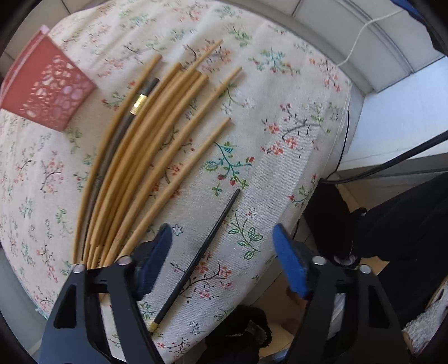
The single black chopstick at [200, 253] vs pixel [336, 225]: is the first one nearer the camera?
yes
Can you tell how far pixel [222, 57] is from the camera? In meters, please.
0.156 meters
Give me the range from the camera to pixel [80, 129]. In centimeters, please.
13.5 centimeters
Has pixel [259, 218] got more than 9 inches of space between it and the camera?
no
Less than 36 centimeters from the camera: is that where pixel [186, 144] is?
yes
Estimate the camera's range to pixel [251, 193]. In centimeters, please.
15.1 centimeters
